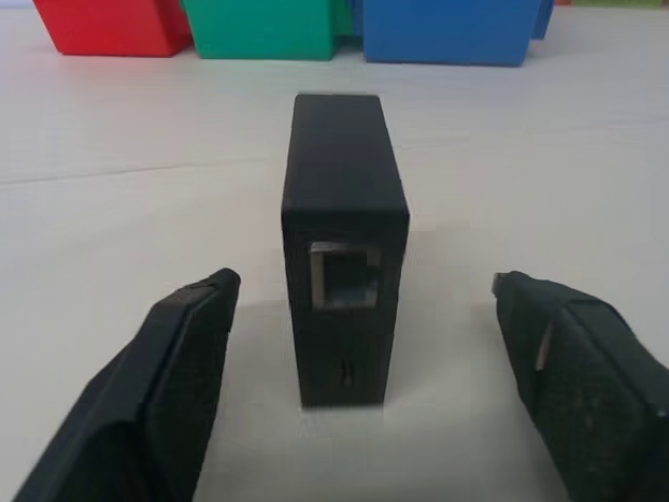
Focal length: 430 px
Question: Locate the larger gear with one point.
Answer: not in view

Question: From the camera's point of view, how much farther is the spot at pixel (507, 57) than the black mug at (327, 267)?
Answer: black mug not visible

Question: Do you see a small black box anywhere? Reply YES or NO.
Answer: YES

Question: What distance separates the spot at pixel (437, 468) from the spot at pixel (530, 293)?
Answer: 39 mm

Question: What's the distance to the spot at pixel (219, 315) from the camera position?
Answer: 87 mm

